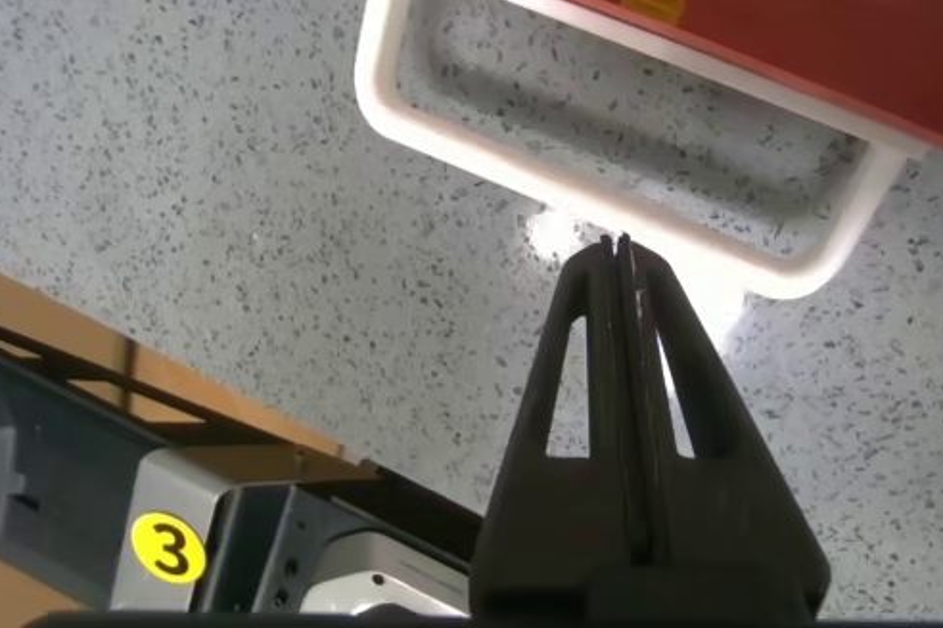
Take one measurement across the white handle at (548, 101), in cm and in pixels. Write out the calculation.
Real span: about 14.8 cm
Edge pixels: (363, 27), (863, 227)
Span in pixels = sqrt((863 - 363)^2 + (227 - 27)^2) = 539 px
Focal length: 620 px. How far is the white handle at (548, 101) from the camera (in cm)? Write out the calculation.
Distance = focal length * real span / span in pixels = 620 * 14.8 / 539 = 17.0 cm
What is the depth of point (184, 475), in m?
0.353
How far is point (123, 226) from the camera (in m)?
0.272
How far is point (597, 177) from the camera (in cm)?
21.5
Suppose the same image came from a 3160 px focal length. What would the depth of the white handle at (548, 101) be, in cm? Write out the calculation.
Distance = focal length * real span / span in pixels = 3160 * 14.8 / 539 = 86.8 cm
